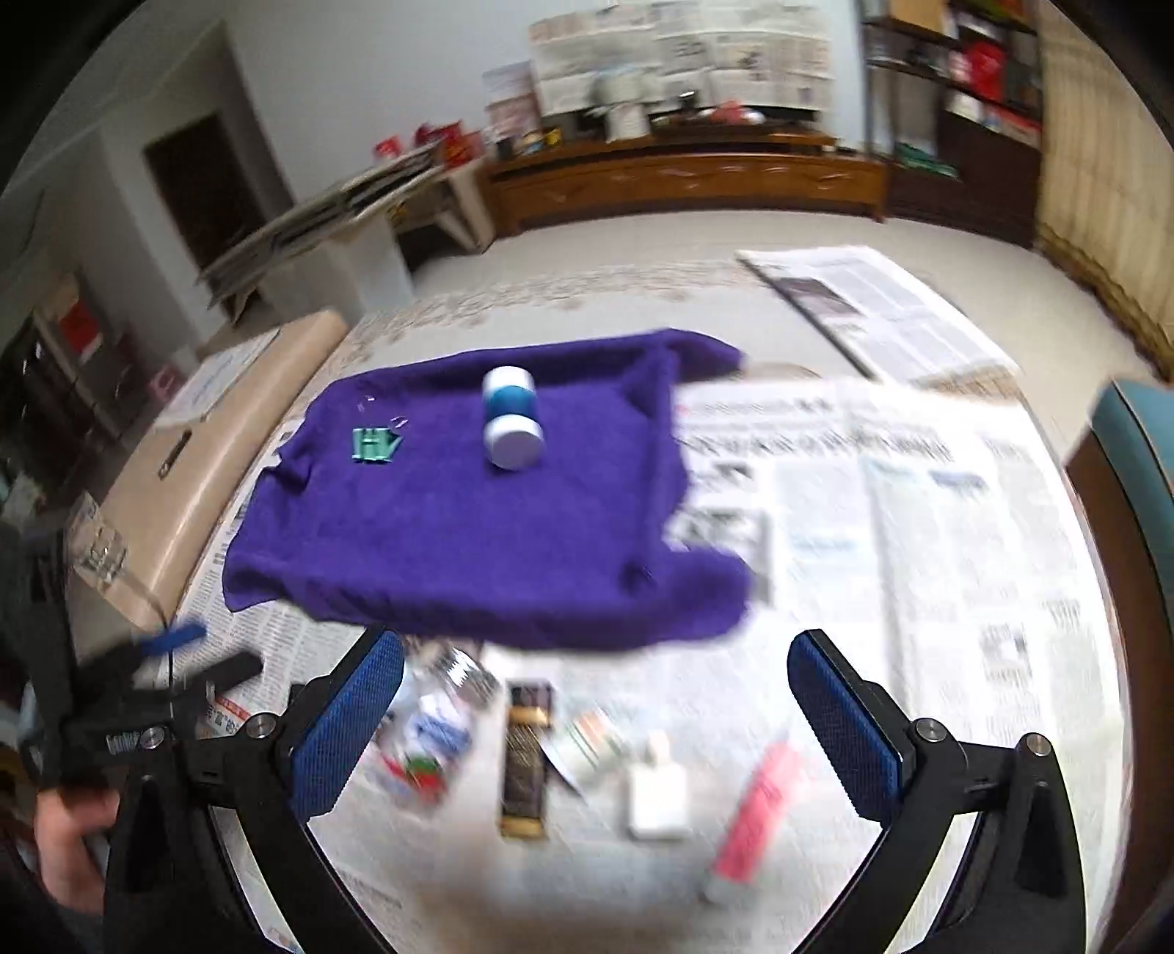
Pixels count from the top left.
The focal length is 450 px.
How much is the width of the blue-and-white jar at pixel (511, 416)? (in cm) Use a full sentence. To fit around the blue-and-white jar at pixel (511, 416), the fingers should spread 3.4 cm.
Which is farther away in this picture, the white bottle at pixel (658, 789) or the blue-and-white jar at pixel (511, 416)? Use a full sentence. Depth comparison of the white bottle at pixel (658, 789) and the blue-and-white jar at pixel (511, 416): the farther is the blue-and-white jar.
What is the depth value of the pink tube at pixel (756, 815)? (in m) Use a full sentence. The pink tube at pixel (756, 815) sits 0.147 m from the camera.
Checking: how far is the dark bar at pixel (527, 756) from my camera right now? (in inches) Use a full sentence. Measured from the camera, the dark bar at pixel (527, 756) is 7.2 in away.
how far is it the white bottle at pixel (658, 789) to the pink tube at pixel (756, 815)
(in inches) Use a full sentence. The 3D distance between the white bottle at pixel (658, 789) and the pink tube at pixel (756, 815) comes to 1.8 in.
